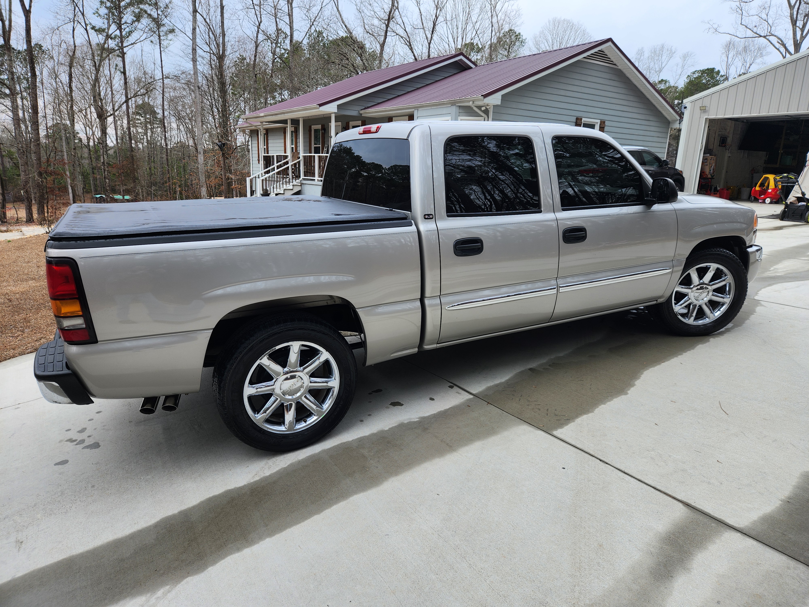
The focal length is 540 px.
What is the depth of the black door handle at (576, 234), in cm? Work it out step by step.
Endpoints: (562, 236), (587, 233)
Physical span ≈ 17.4 cm
Span in pixels = √((587 - 562)² + (236 - 233)²) = 25 px
Distance from the camera = focal length × physical span / span in pixels = 540 × 17.4 / 25 = 375.8 cm
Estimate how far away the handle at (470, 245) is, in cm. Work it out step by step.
Endpoints: (453, 248), (483, 245)
Physical span ≈ 18.0 cm
Span in pixels = √((483 - 453)² + (248 - 245)²) = 30 px
Distance from the camera = focal length × physical span / span in pixels = 540 × 18.0 / 30 = 324.0 cm
